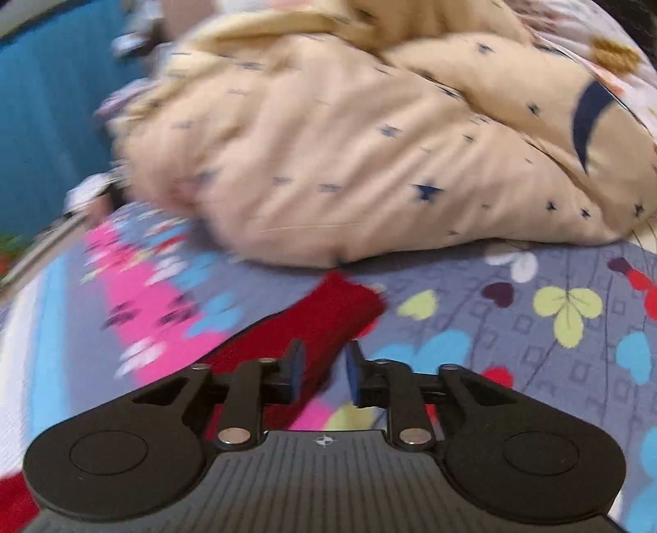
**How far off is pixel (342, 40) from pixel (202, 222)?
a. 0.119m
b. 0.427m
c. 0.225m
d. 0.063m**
b.

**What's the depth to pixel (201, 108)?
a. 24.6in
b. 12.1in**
b.

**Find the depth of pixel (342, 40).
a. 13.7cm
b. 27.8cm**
b.

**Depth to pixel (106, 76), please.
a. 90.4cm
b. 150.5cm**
b.

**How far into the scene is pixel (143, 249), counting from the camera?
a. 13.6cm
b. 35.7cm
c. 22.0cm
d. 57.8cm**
d.

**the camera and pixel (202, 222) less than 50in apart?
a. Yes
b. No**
a.

